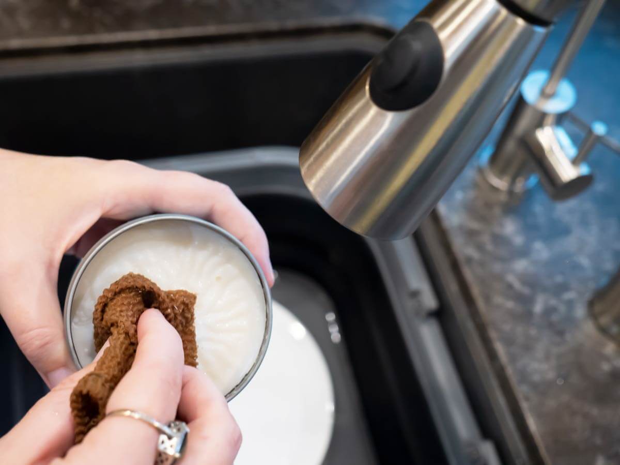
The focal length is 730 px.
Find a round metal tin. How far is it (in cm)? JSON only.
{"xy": [169, 217], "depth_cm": 30.9}
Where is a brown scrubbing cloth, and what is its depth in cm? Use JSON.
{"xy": [125, 341], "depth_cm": 28.0}
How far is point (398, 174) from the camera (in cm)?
26.2
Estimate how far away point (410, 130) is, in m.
0.255
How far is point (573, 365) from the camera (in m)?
0.375
